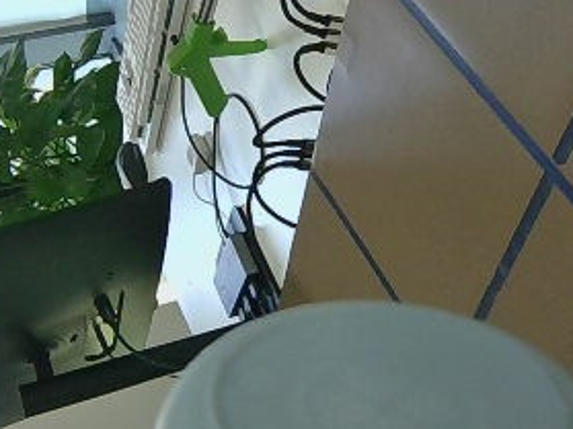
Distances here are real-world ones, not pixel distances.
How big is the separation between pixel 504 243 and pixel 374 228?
177mm

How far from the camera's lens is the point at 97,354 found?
1268 mm

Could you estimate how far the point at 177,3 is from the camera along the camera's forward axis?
1.253m

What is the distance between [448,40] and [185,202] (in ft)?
2.917

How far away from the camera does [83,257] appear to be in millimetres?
1091

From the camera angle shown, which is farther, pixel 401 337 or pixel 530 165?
pixel 530 165

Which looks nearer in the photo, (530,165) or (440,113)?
(530,165)

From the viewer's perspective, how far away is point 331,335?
12.5cm

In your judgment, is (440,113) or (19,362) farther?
(19,362)

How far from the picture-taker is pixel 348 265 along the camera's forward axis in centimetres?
85.8

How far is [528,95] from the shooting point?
1.873 ft

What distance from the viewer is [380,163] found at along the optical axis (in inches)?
29.73

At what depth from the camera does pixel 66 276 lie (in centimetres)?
110.2

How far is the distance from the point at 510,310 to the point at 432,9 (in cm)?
21.1

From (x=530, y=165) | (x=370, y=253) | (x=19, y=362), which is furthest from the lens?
(x=19, y=362)

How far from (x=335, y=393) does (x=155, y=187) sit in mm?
956

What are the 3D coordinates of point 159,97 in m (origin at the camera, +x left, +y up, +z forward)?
(0.194, 0.178, 1.449)

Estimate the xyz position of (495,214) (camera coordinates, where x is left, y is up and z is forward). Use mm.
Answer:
(-139, 0, 635)

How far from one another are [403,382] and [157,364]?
3.680ft

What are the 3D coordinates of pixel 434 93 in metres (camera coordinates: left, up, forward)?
(-0.103, 0.085, 0.662)

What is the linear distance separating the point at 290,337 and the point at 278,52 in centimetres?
92.7

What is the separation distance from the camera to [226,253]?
131.1 cm

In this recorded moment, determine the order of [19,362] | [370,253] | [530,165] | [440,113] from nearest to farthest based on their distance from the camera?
[530,165] → [440,113] → [370,253] → [19,362]
